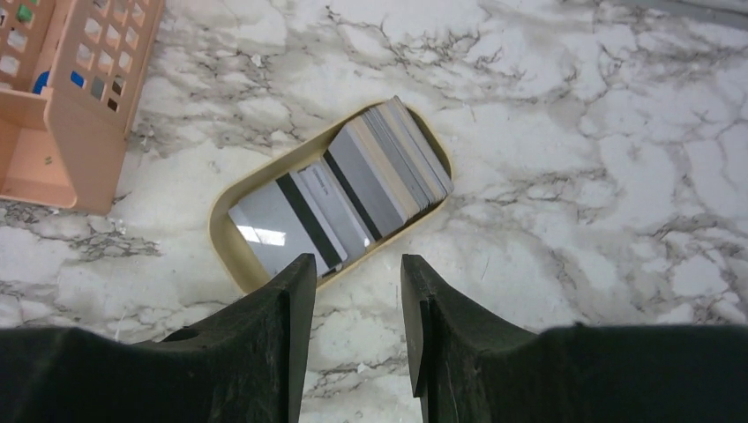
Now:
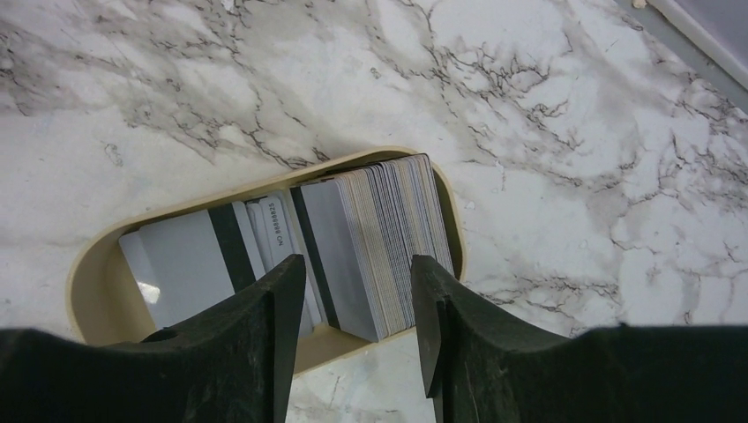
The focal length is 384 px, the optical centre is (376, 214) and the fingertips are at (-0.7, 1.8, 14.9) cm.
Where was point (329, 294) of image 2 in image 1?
[370, 220]
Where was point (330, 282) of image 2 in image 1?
[369, 211]
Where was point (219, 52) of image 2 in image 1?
[259, 91]
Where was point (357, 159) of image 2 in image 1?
[357, 117]
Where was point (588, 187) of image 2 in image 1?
[544, 101]
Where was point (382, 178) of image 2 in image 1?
[373, 118]
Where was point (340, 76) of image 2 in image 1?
[335, 82]
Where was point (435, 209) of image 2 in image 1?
[418, 135]
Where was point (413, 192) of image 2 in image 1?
[395, 121]
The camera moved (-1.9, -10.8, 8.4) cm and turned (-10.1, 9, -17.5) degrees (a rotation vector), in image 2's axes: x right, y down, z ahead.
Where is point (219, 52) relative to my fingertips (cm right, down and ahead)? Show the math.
Same point in image 1: (259, 91)
Lens distortion: small
With the camera's turn undone = (259, 91) rotated by (10.1, -9, 17.5) degrees = (238, -43)
Shift in y = -43 - 52 = -95 px
Pixels from centre = -43 - 214 = -257 px
Depth = (focal length × move down - pixels from centre × move ahead) / shift = (384 × (-10.8) - (-257) × 8.4) / (-95) = (-4147.2 - (-2158.8)) / (-95) = -1988.4 / (-95) = 20.9 cm
Right of the camera ≈ -8.7 cm
Down from the camera ≈ -8.9 cm
From the fingertips = (right, down, depth) - fingertips = (-8.7, -8.9, 20.9) - (-0.7, 1.8, 14.9) = (-8.0, -10.7, 6.0) cm
Is that point where the fingertips would close? no
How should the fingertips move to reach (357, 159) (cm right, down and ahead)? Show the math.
Same point in image 1: (357, 117)
Lens distortion: small
With the camera's turn undone = (357, 117) rotated by (10.1, -9, 17.5) degrees = (337, 29)
Shift in y = 29 - 159 = -130 px
Pixels from centre = 29 - 214 = -185 px
Depth = (focal length × move down - pixels from centre × move ahead) / shift = (384 × (-10.8) - (-185) × 8.4) / (-130) = (-4147.2 - (-1554)) / (-130) = -2593.2 / (-130) = 19.9 cm
Right of the camera = (x - centre x) × depth / focal length = (357 - 376) × 19.9 / 384 = -1.0 cm
Down from the camera = (y - centre y) × depth / focal length = (159 - 214) × 19.9 / 384 = -2.9 cm
From the fingertips = (right, down, depth) - fingertips = (-1.0, -2.9, 19.9) - (-0.7, 1.8, 14.9) = (-0.3, -4.7, 5.0) cm
Is that point where the fingertips would close? no
